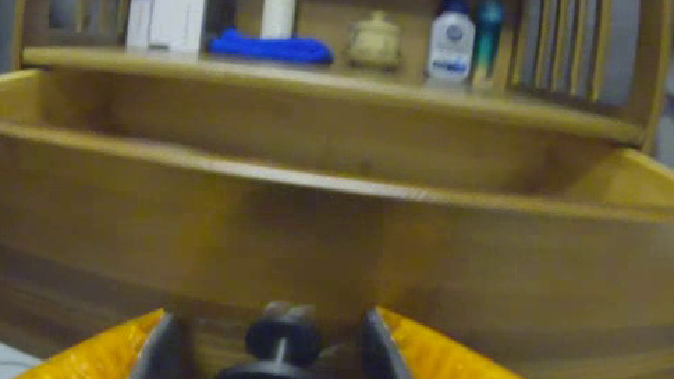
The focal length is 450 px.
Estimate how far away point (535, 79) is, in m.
0.508
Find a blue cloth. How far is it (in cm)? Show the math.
Pixel: (272, 48)
Endpoints: (212, 41), (331, 54)
Size in pixels = √((331 - 212)² + (54 - 41)²) = 120 px
Actual size ≈ 14.4 cm
Distance from the camera = focal length × actual size / size in pixels = 450 × 14.4 / 120 = 54.0 cm
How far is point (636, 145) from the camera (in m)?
0.280
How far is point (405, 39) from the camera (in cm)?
62.0
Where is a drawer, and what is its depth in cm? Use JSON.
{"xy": [299, 247], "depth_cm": 13.5}
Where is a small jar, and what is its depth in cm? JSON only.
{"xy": [375, 41], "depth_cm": 55.6}
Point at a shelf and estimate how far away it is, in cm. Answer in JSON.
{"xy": [341, 87], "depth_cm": 31.2}
